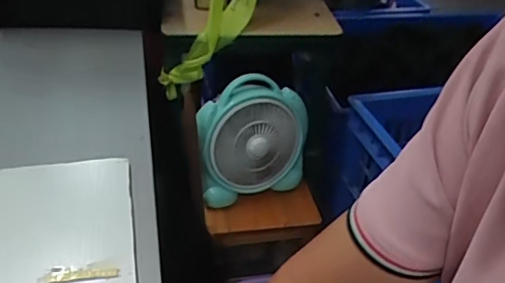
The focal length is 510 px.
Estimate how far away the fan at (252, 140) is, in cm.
97.9
